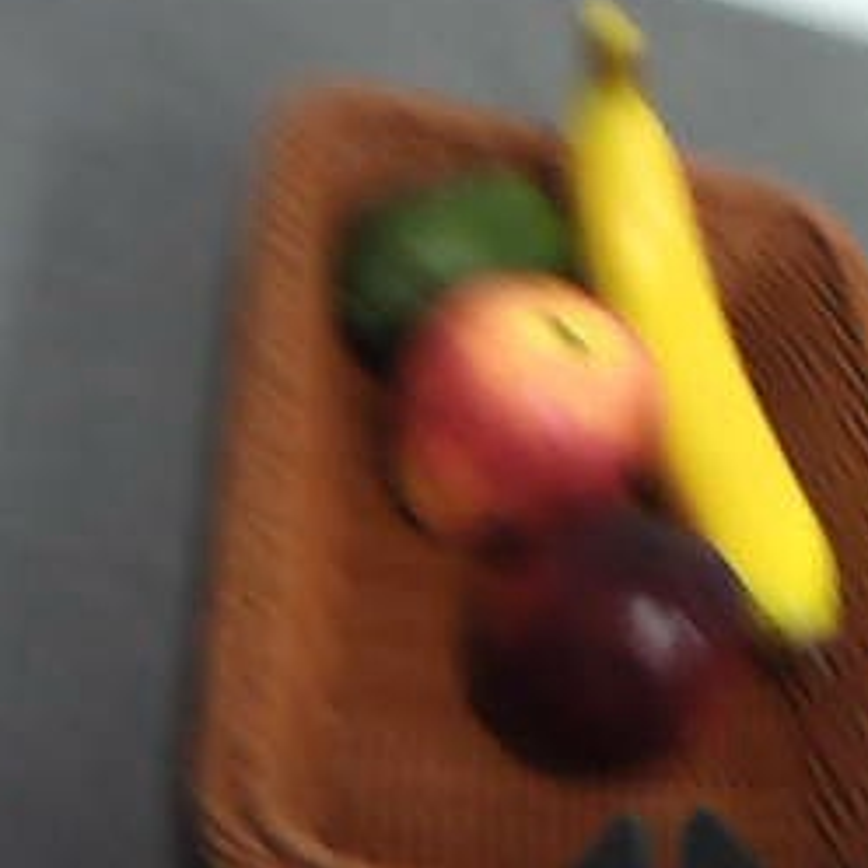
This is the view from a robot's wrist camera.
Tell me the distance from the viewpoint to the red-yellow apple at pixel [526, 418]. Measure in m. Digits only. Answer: 0.395
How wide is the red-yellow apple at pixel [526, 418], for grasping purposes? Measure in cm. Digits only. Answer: 6.8
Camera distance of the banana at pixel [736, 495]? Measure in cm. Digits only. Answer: 43.1
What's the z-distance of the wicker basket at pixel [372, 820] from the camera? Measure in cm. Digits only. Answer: 36.6
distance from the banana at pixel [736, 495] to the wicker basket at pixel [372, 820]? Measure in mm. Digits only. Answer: 131
